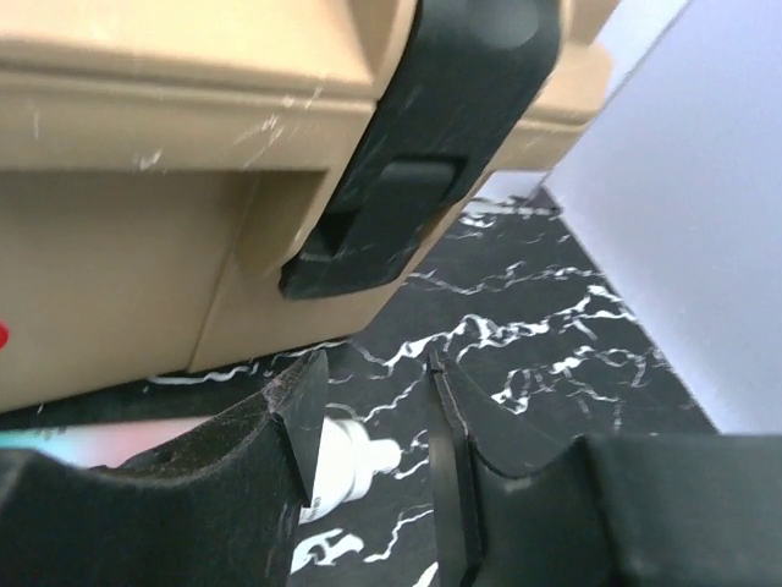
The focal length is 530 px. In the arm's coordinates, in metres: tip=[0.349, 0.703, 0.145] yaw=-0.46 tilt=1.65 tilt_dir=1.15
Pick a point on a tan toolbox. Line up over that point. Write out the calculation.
Tan toolbox: pixel (124, 135)
Going straight down, the gripper lands at: (263, 516)
Offset right in the picture ≈ -0.068 m
Offset up in the picture ≈ -0.009 m (as if seen from straight overhead; perspective puts the point's pixel above the landing spot)
Picture right, in the arm's axes = (cos(yaw), sin(yaw)) = (cos(-0.46), sin(-0.46)) = (0.896, -0.444)
Picture up, in the arm's axes = (-sin(yaw), cos(yaw)) = (0.444, 0.896)
Move = offset right × picture right + offset up × picture up = -0.068 × (0.896, -0.444) + (-0.009) × (0.444, 0.896) = (-0.065, 0.022) m
New position = tip + move = (0.349, 0.703) + (-0.065, 0.022) = (0.284, 0.725) m
Distance to move = √((-0.065)² + 0.022²) = 0.069 m
Lined up before the move (within 0.02 m)? 0.069 ≥ 0.02, so no
